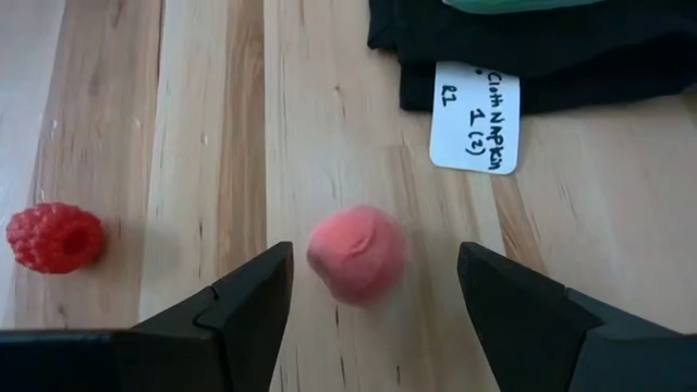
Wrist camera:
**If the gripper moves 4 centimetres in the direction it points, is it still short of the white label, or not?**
yes

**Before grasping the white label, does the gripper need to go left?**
no

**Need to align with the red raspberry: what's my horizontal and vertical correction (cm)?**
left by 10.3 centimetres, up by 0.7 centimetres

